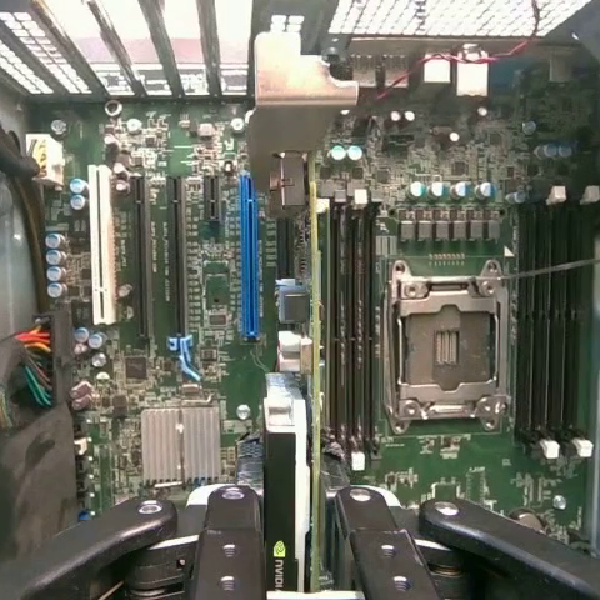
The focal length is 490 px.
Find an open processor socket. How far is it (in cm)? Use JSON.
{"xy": [446, 344], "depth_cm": 29.1}
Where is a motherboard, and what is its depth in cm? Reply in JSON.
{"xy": [190, 363], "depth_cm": 28.4}
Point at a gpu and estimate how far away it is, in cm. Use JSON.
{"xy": [286, 456], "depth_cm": 12.4}
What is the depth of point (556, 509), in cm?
30.4
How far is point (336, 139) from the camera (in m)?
0.282
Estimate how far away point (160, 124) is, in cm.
27.7
